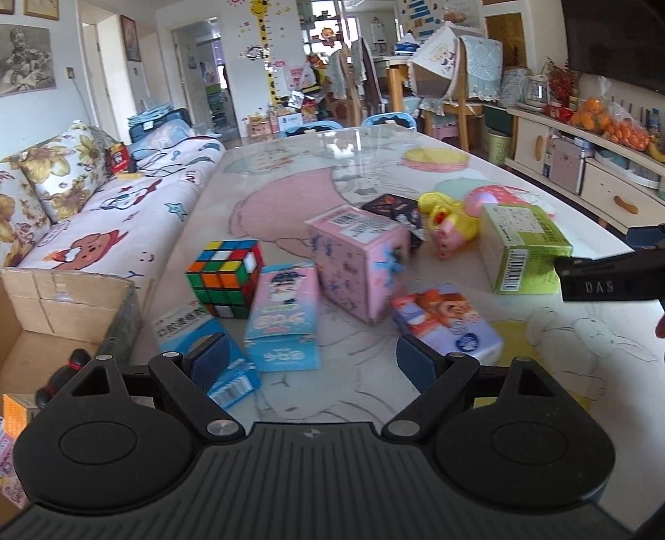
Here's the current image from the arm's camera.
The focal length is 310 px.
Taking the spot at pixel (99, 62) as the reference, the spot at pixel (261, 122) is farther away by 1.784 meters.
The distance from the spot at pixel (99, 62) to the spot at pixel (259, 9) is 2.111 meters.
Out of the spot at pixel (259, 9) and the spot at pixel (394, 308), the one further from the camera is the spot at pixel (259, 9).
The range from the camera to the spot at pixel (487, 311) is 0.202 meters.
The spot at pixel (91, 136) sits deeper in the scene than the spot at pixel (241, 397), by 0.880 meters.
